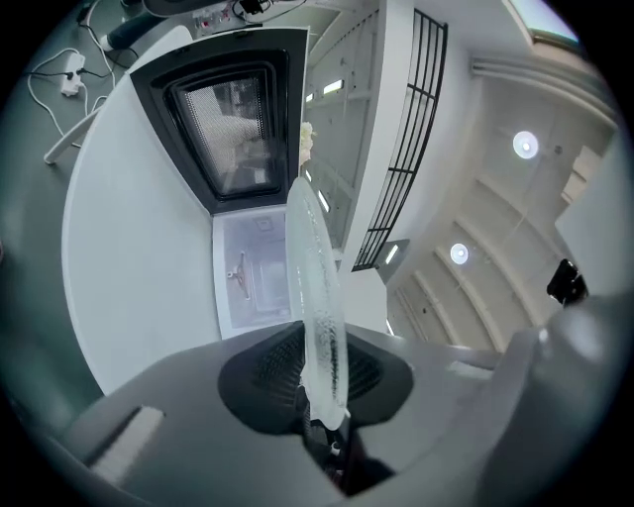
Measured from the camera, is point <285, 187> farther than point <233, 344>? (Y/N)
Y

Between point <383, 342> and point <248, 233>, how much farther out is the latter? Roughly is fine.
Roughly 0.32 m farther from the camera.

Calculate the distance from point <222, 251> to point <231, 196>. Roughly is fine.
That's roughly 0.14 m.

point <281, 200> further than 0.89 m from cam
(Y/N)
N

How far away from the viewer does point <222, 251> sit? Roughly is fine.
I'd say 0.35 m.

Estimate the distance from the camera to point <231, 196>. Roughly is fine.
About 0.34 m from the camera.

